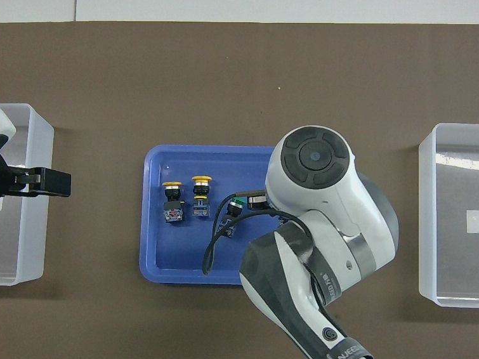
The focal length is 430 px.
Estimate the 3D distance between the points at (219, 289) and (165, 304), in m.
0.109
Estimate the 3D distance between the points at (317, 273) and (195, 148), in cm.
48.1
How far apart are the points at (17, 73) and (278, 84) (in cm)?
53.3
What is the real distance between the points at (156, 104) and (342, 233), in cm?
57.2
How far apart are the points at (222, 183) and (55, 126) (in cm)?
35.3
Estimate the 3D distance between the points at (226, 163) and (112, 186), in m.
0.231
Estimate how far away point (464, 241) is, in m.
0.845
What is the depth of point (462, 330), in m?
0.835
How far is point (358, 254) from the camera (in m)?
0.450
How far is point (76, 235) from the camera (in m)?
0.847
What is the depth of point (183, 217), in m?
0.843
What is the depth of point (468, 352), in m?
0.820
